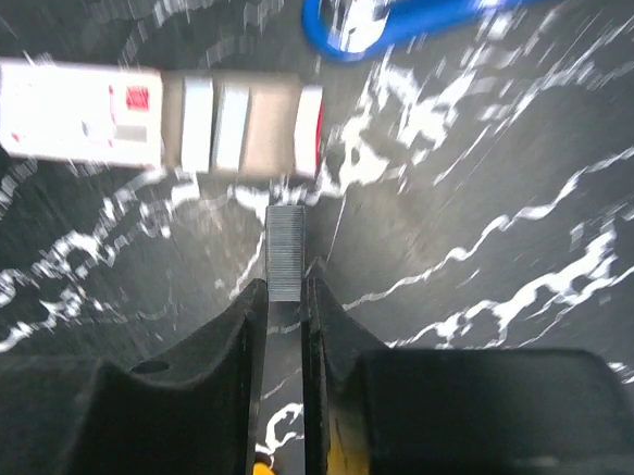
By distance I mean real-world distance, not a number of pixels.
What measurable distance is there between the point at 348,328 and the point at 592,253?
16.2cm

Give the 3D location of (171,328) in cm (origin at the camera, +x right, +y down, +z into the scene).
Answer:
(-7.2, 4.5, 20.9)

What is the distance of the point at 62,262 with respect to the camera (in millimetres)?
203

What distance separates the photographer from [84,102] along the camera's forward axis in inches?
6.87

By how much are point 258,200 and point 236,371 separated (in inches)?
5.08

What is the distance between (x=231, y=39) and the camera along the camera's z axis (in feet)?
0.608

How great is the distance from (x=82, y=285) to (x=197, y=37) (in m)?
0.129

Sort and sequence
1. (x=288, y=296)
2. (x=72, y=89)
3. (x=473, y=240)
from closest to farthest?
(x=288, y=296)
(x=72, y=89)
(x=473, y=240)

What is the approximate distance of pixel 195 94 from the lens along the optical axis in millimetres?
180

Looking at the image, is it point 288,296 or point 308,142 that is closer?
point 288,296

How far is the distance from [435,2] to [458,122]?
0.050m

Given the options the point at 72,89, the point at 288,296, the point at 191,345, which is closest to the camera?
the point at 191,345

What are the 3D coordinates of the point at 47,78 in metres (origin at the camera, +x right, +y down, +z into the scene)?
(-0.111, -0.065, 0.173)

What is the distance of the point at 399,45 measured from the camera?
0.185 m

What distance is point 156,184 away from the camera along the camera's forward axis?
196 mm

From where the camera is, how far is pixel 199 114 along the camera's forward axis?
0.598 feet

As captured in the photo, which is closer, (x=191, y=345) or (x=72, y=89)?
(x=191, y=345)

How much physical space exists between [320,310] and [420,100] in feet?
0.398

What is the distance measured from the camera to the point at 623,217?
7.79 inches

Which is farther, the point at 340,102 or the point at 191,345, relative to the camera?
the point at 340,102

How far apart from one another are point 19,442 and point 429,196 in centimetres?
18.6

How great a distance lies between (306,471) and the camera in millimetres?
210

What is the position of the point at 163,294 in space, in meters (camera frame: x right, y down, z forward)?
(-0.074, 0.027, 0.206)
